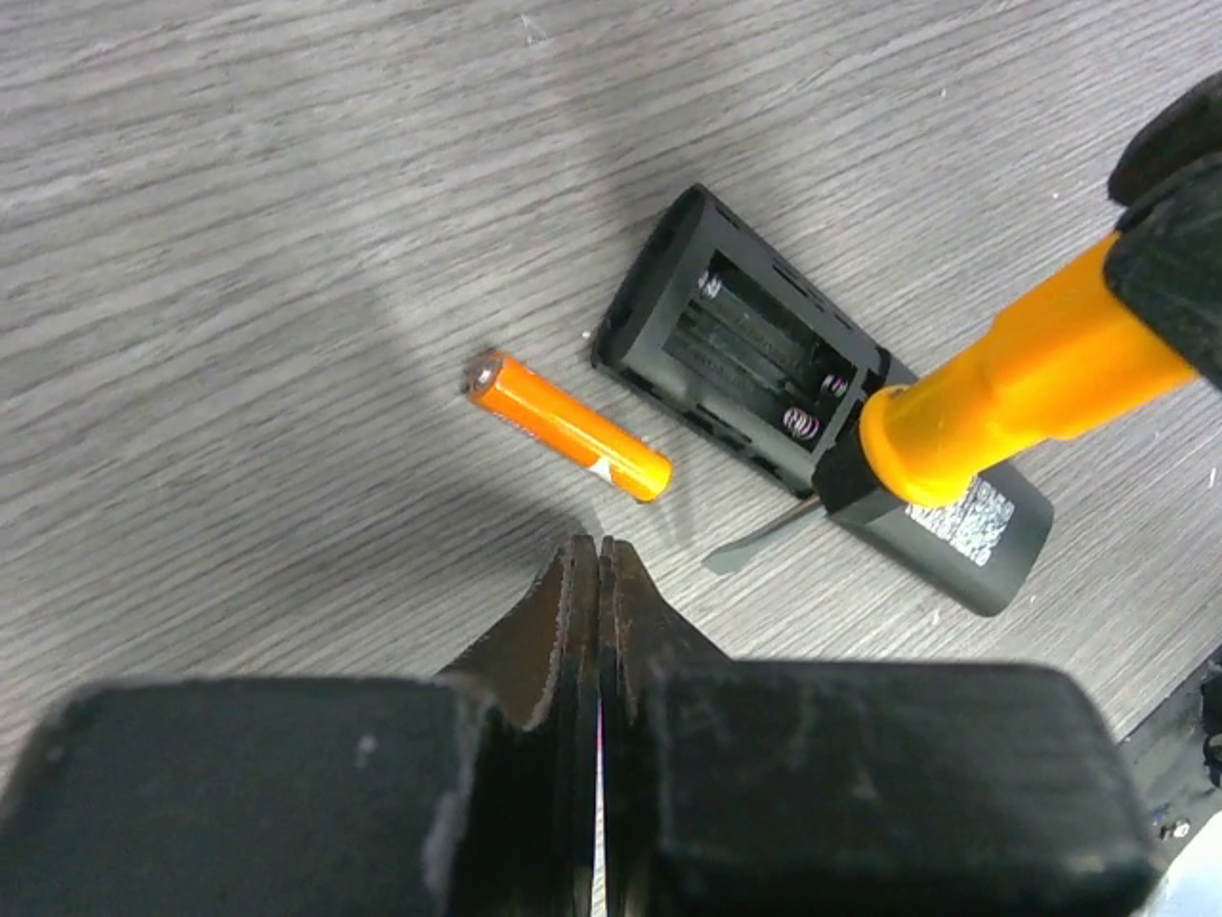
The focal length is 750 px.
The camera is 5 inches above the table.
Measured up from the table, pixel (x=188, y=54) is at 0 inches.
